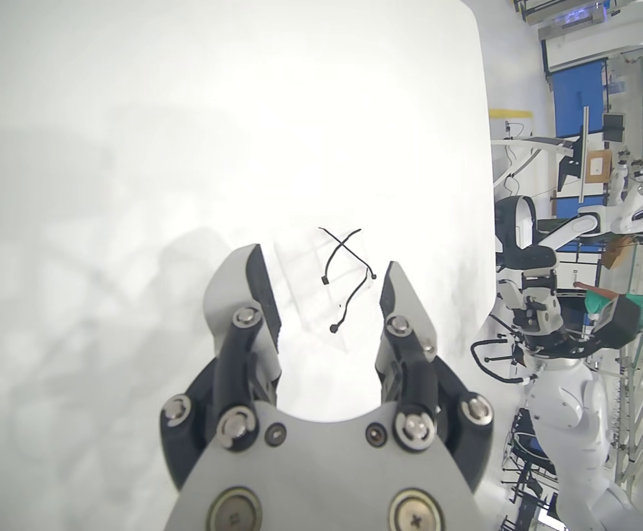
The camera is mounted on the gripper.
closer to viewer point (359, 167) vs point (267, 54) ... Point (267, 54)
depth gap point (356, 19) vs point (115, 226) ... 9 cm
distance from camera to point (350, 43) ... 20 cm
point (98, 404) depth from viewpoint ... 12 cm
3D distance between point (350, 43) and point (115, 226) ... 24 cm
